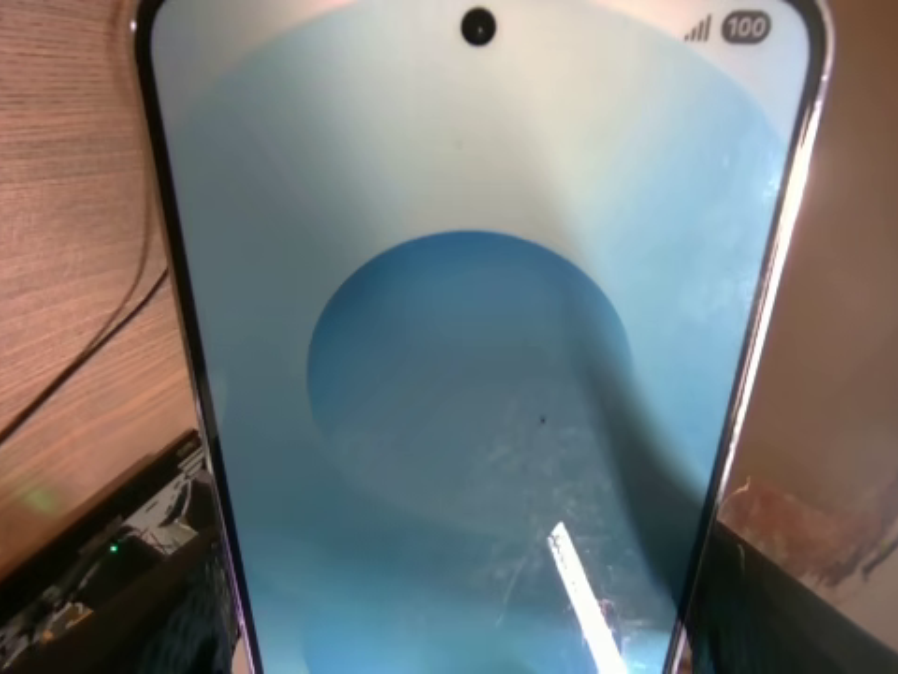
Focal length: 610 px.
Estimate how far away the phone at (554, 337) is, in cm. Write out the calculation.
Real size ≈ 7.4 cm
Edges: (186, 337), (760, 337)
Size in pixels = 760 - 186 = 574 px
Depth = focal length · real size / size in pixels = 610 · 7.4 / 574 = 7.9 cm
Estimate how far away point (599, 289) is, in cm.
7.6
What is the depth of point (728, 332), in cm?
7.6
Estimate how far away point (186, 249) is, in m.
0.075
